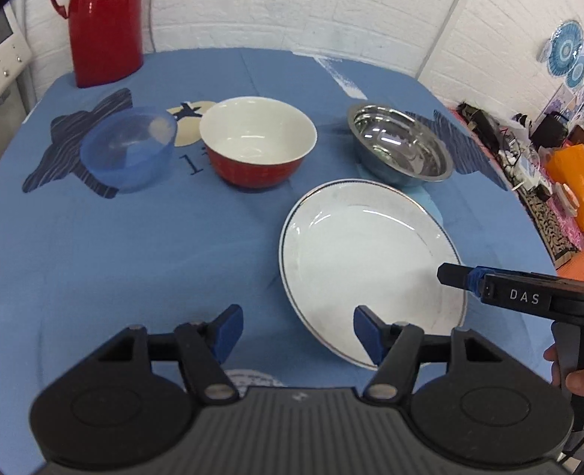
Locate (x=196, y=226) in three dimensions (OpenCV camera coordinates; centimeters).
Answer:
(-8.5, -1.0, 23.6)

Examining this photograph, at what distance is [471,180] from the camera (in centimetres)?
38.8

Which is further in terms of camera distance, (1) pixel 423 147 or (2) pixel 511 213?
(2) pixel 511 213

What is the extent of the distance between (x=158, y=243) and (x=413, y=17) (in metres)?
0.722

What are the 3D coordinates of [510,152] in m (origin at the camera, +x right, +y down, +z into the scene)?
(0.709, -0.283, 0.671)

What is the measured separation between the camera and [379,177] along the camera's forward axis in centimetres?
31.2

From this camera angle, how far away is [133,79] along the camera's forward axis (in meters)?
0.357

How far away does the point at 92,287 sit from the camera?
0.183 meters

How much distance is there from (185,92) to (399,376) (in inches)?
16.72

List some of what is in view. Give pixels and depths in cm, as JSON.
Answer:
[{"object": "translucent blue bowl", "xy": [128, 148], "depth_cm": 25.9}, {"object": "white plate", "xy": [368, 271], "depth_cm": 24.1}, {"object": "red bowl", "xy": [256, 140], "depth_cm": 29.0}]

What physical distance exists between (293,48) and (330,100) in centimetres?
23.4

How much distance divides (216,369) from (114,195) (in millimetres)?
240

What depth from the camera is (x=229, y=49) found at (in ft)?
1.541

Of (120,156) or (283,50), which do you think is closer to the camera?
(120,156)

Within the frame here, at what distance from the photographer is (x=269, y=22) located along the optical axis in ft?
1.481

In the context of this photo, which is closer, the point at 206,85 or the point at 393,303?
the point at 393,303

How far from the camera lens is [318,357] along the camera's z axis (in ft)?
0.647

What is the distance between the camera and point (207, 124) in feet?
0.787
